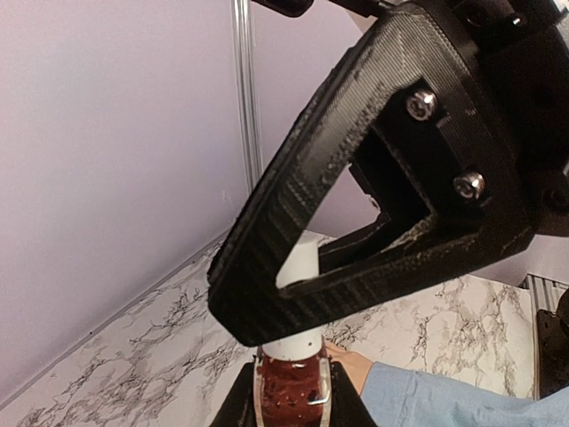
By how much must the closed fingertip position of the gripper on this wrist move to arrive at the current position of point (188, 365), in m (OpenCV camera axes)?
(-0.159, 0.173, 0.318)

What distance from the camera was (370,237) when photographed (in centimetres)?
8.6

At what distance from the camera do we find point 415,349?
41.3 centimetres

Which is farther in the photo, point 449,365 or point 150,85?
point 150,85

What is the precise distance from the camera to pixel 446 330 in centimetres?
43.4

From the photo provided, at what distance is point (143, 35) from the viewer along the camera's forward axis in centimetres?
43.8

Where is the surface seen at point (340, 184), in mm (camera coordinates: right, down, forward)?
(116, -80, 688)

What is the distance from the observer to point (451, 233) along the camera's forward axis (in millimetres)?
64

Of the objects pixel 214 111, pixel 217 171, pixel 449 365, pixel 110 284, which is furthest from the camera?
pixel 217 171

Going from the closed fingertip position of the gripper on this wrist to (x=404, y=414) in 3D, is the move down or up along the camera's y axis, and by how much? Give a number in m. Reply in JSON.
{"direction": "down", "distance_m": 0.182}

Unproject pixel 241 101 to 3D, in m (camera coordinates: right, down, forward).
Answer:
(-0.122, -0.292, 0.704)

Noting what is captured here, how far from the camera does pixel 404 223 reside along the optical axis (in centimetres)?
8.6

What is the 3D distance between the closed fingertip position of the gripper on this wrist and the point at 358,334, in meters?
0.399

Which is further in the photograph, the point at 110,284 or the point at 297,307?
the point at 110,284

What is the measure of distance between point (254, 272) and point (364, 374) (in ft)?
1.197

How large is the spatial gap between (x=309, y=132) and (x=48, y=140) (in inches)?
19.54

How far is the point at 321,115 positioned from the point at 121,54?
1.785 ft

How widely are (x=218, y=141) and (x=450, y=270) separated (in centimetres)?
68.6

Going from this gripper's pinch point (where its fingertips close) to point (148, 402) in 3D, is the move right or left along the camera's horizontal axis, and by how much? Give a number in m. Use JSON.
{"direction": "left", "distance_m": 0.205}

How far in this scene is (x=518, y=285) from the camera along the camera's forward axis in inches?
21.64

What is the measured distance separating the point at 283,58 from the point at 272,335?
679 mm

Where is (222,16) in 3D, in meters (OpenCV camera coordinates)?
(-0.156, -0.469, 0.576)

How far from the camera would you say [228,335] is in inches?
18.26

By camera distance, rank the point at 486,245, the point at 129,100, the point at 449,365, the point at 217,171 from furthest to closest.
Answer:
the point at 217,171
the point at 129,100
the point at 449,365
the point at 486,245

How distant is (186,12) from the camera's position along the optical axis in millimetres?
493

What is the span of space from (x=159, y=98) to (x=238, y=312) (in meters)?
0.577
